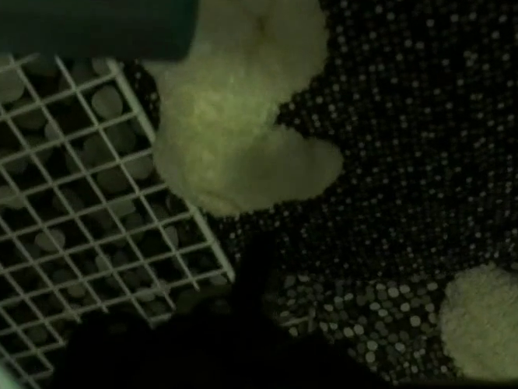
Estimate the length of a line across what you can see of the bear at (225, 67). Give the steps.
True size ≈ 9.8 cm
Endpoints: (152, 76), (326, 56)
Size in pixels = √((326 - 152)² + (76 - 56)²) = 175 px
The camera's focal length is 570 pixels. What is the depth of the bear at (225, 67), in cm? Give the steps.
Distance = focal length × true size / size in pixels = 570 × 9.8 / 175 = 31.9 cm
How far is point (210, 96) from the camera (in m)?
0.31
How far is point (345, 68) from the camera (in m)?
0.34
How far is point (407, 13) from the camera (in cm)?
32.5
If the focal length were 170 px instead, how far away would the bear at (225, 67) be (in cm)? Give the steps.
Distance = focal length × true size / size in pixels = 170 × 9.8 / 175 = 9.5 cm
